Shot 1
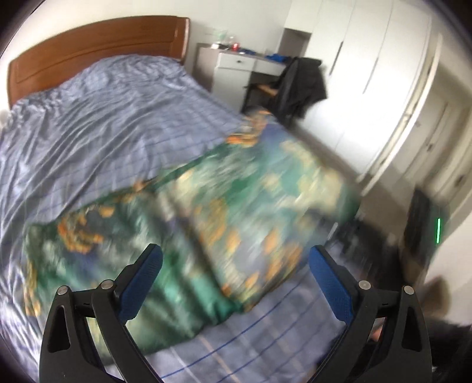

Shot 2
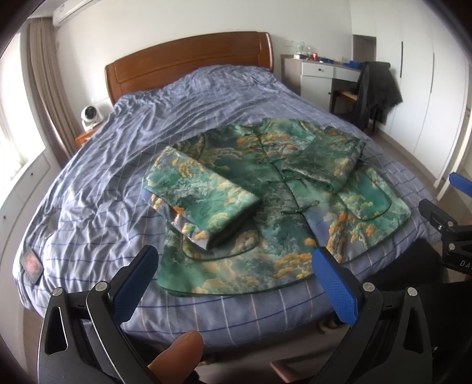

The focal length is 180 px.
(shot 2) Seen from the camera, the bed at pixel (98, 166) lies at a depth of 0.61 meters.
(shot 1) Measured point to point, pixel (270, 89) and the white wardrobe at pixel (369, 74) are 1.20 meters apart.
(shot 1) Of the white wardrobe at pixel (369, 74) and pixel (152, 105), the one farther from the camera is the white wardrobe at pixel (369, 74).
